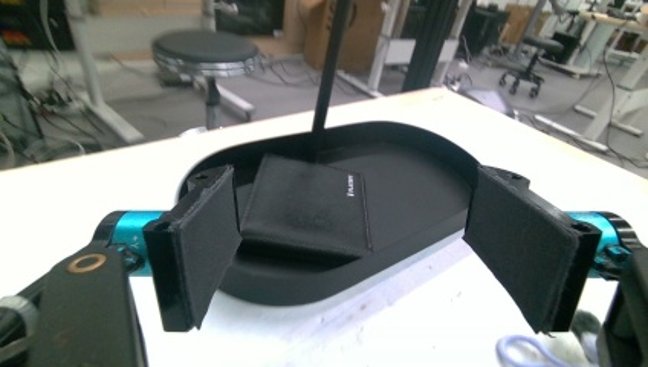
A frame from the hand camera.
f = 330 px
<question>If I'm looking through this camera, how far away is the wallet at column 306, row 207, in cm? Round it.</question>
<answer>26 centimeters</answer>
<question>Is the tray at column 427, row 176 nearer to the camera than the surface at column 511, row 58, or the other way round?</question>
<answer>the tray at column 427, row 176</answer>
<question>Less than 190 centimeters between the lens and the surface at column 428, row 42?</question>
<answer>yes</answer>
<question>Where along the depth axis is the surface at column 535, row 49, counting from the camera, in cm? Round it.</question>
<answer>339 centimeters</answer>
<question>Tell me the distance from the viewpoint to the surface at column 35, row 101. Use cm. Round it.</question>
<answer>142 centimeters</answer>
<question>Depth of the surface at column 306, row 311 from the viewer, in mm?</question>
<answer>211 millimeters</answer>
